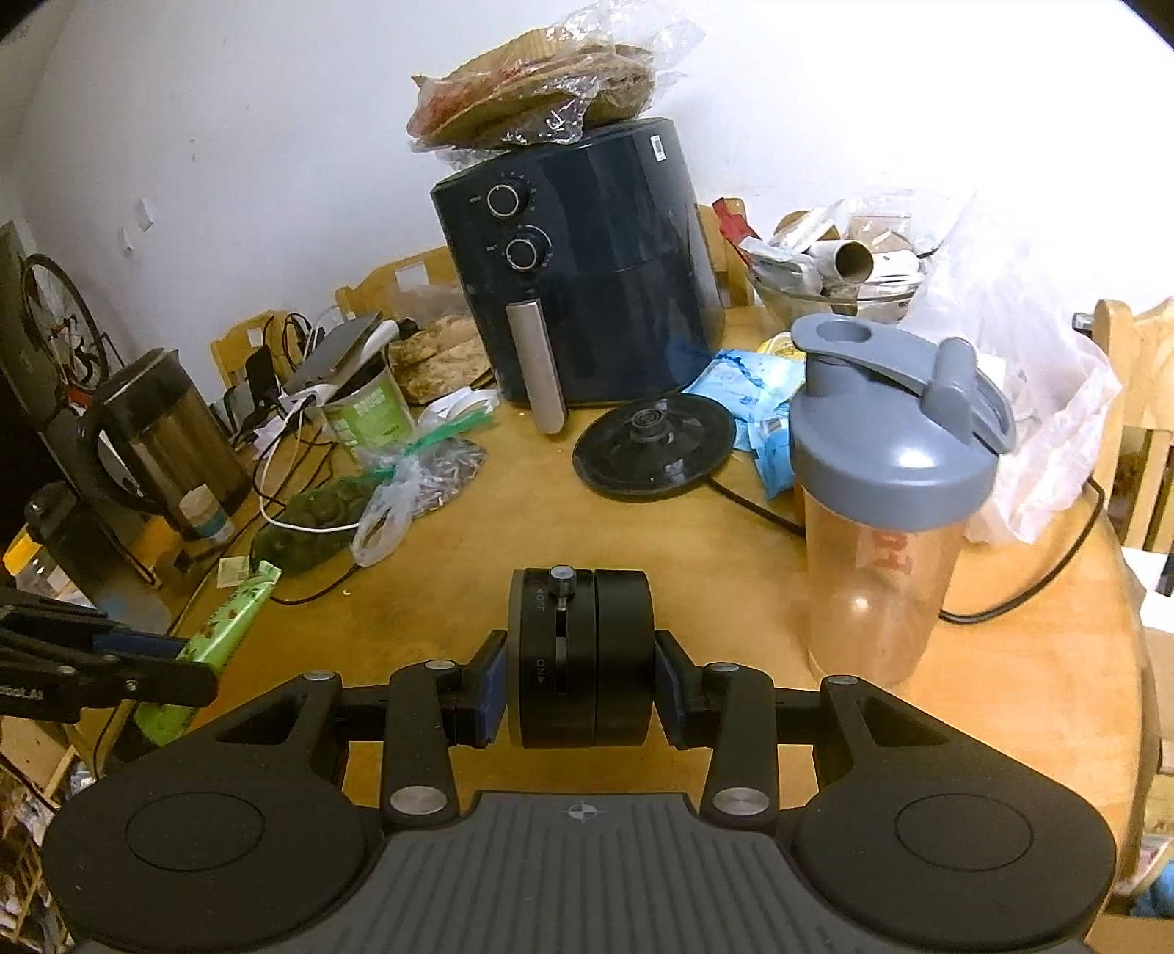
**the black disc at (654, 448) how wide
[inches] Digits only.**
6

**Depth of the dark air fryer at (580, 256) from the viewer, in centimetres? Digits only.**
46

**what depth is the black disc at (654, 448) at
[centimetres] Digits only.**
46

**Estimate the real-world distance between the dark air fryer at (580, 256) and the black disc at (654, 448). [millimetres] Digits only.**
186

